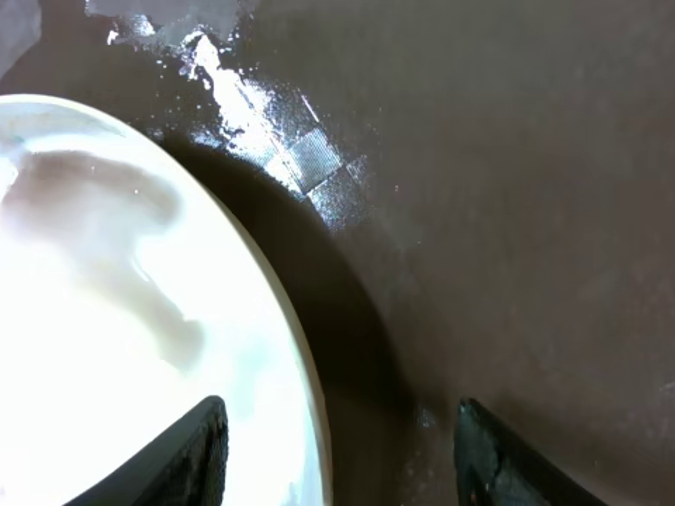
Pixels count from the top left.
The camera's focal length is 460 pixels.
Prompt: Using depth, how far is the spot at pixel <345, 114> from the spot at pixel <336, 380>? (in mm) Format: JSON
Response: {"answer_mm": 66}

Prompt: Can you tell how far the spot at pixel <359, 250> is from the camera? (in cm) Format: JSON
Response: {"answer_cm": 11.1}

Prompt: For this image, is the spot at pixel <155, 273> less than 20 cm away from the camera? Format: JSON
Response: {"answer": true}

